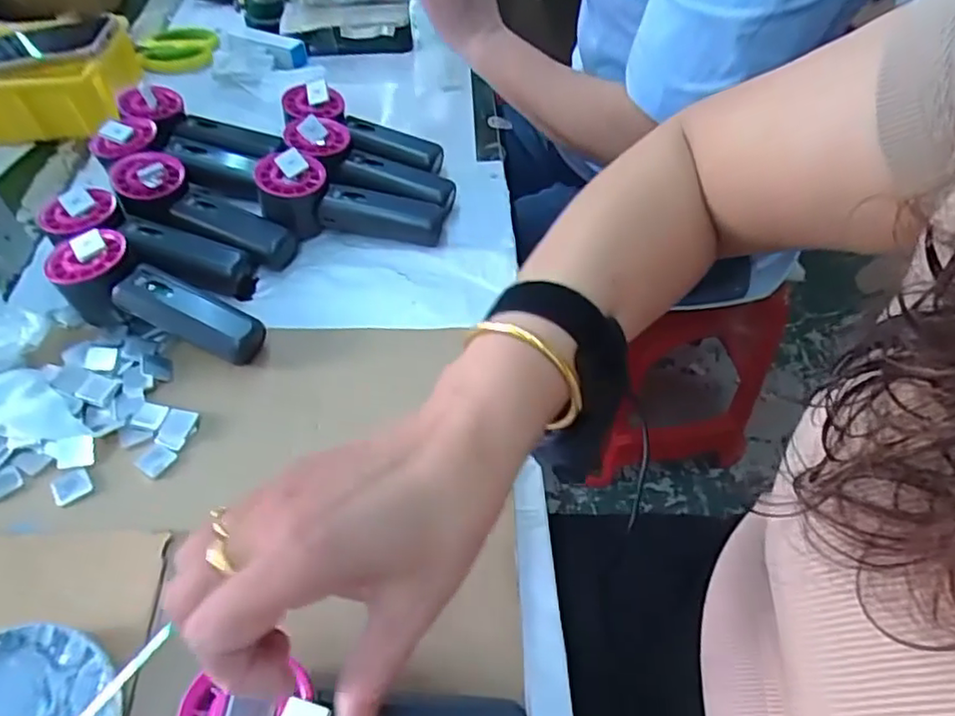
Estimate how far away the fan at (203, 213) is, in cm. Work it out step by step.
Edge pixels: (109, 170), (297, 242)
Real size ≈ 16.7 cm
Size in pixels = √((297 − 109)² + (242 − 170)²) = 201 px
Focal length ≈ 640 px
Depth = focal length × real size ÷ size in pixels = 640 × 16.7 ÷ 201 = 53.2 cm
